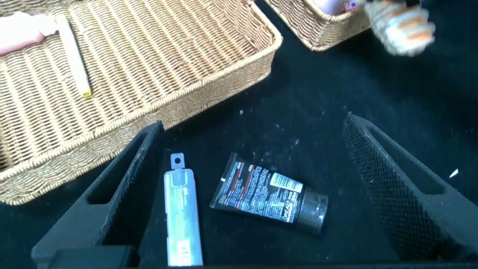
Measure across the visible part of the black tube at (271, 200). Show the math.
Actual span ≈ 12.7 cm
Opposite edges: (221, 179), (322, 221)
Apparent span = √((322 − 221)² + (221 − 179)²) = 109 px
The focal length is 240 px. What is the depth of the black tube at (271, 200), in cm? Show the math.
Depth = focal length × actual span ÷ apparent span = 240 × 12.7 ÷ 109 = 28.0 cm
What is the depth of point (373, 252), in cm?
28.9
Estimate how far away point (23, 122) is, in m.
0.317
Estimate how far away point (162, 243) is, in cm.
27.4
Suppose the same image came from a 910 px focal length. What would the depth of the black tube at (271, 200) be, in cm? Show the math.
Depth = focal length × actual span ÷ apparent span = 910 × 12.7 ÷ 109 = 106.0 cm
